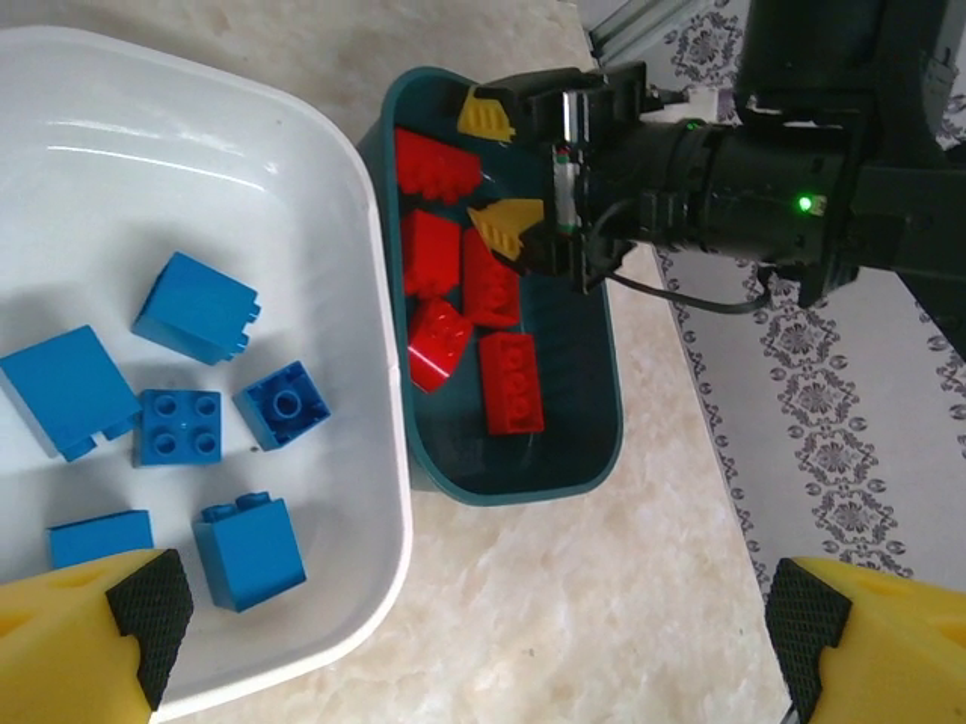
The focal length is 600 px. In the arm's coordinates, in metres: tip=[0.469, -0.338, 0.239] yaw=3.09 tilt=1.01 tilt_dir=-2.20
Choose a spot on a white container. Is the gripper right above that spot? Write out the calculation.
White container: at (181, 136)
Spot straight below the gripper: (142, 570)
Offset right in the image ≈ -0.024 m (as if seen from straight overhead; perspective puts the point's pixel right of the landing spot)
Offset up in the image ≈ 0.191 m
Image right, in the arm's axes = (cos(yaw), sin(yaw)) = (cos(3.09), sin(3.09)) = (-0.999, 0.052)
Image up, in the arm's axes = (-sin(yaw), cos(yaw)) = (-0.052, -0.999)
Move = offset right * image right + offset up * image up = -0.024 * (-0.999, 0.052) + 0.191 * (-0.052, -0.999) = (0.014, -0.192) m
Target = tip + move = (0.469, -0.338) + (0.014, -0.192) = (0.483, -0.530) m
Distance to move = sqrt(0.014^2 + (-0.192)^2) = 0.193 m
Lined up (within 0.02 m)? 0.193 >= 0.02, so no
